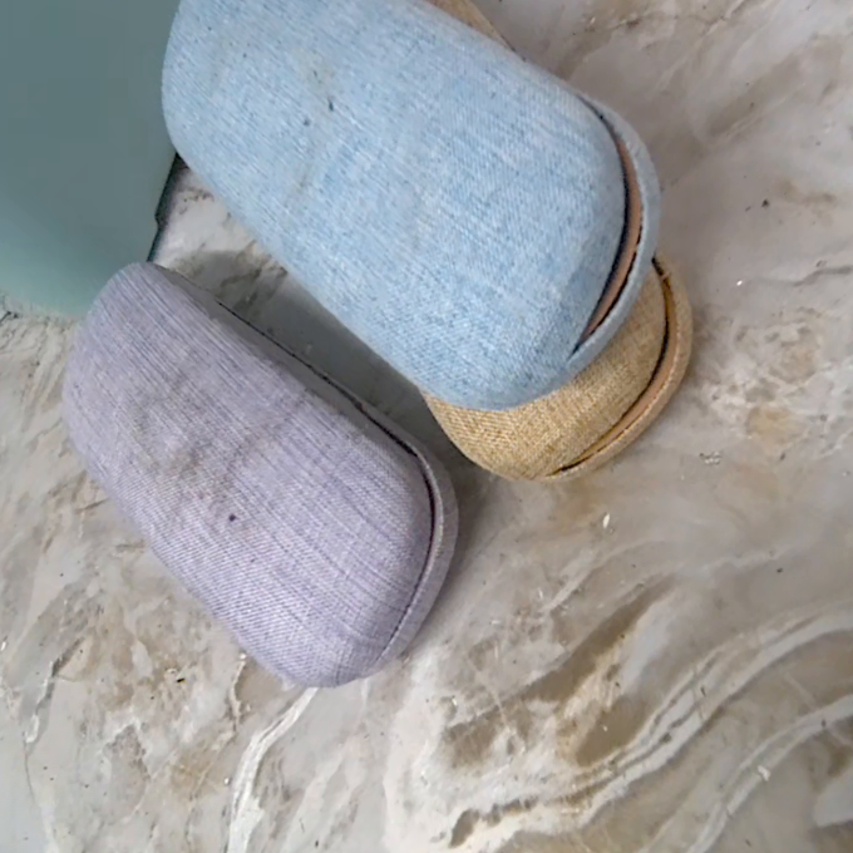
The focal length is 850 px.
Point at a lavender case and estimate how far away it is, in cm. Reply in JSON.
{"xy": [251, 473], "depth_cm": 20.4}
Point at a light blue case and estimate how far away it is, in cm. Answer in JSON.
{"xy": [395, 159], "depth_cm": 16.2}
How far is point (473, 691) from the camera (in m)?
0.204
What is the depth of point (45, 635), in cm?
28.6
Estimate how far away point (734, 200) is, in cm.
20.0
